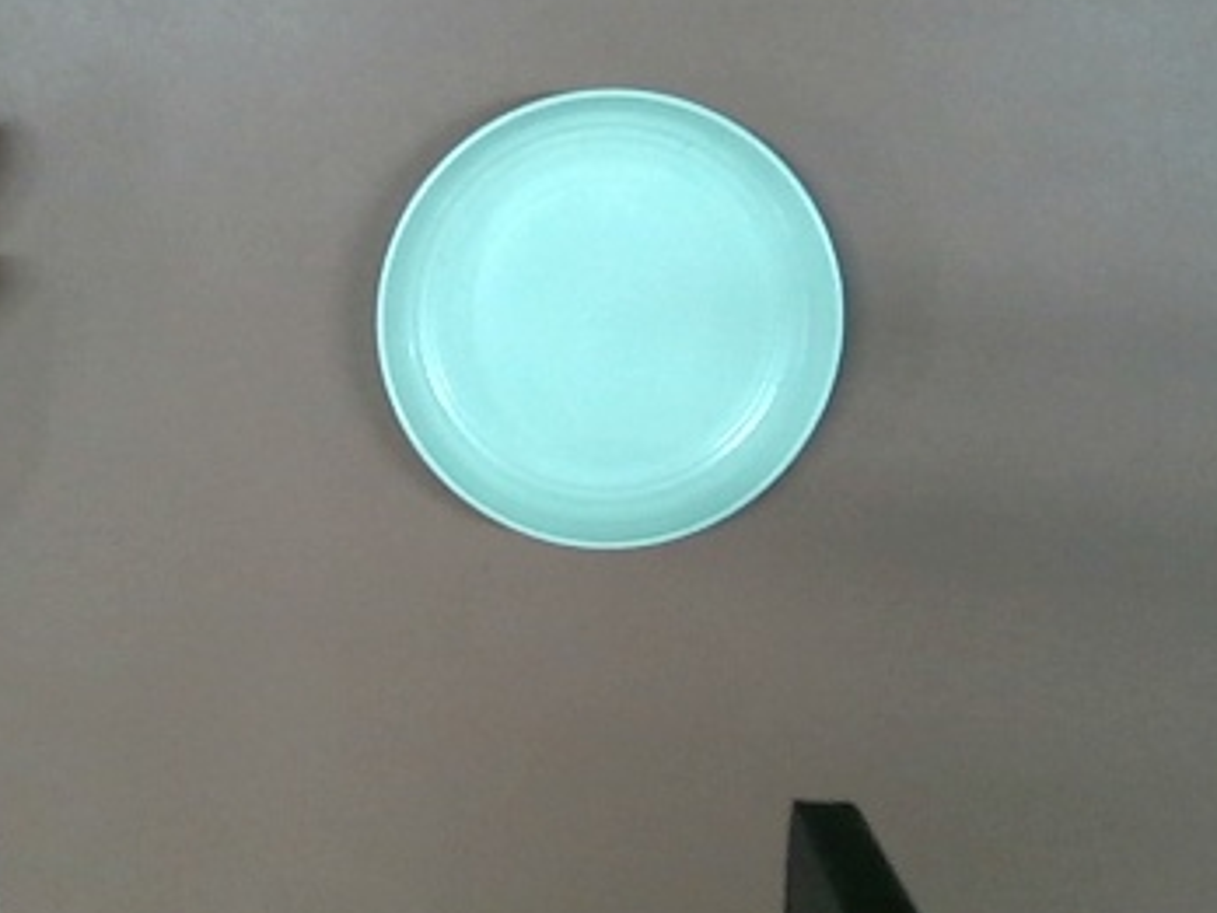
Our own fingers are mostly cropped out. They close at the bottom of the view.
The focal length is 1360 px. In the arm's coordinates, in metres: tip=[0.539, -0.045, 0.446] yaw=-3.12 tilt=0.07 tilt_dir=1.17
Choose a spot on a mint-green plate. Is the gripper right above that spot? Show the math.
Mint-green plate: at (610, 281)
Where the gripper would land: (480, 357)
Offset right in the picture: about 0.059 m
Offset up in the picture: about 0.033 m
Picture right, in the arm's axes = (cos(yaw), sin(yaw)) = (cos(-3.12), sin(-3.12)) = (-1.000, -0.022)
Picture up, in the arm's axes = (-sin(yaw), cos(yaw)) = (0.022, -1.000)
Move = offset right * picture right + offset up * picture up = 0.059 * (-1.000, -0.022) + 0.033 * (0.022, -1.000) = (-0.058, -0.034) m
Goal = tip + move = (0.539, -0.045) + (-0.058, -0.034) = (0.481, -0.079) m
Distance to move = sqrt((-0.058)^2 + (-0.034)^2) = 0.067 m
Lined up (within 0.02 m)? 0.067 >= 0.02, so no
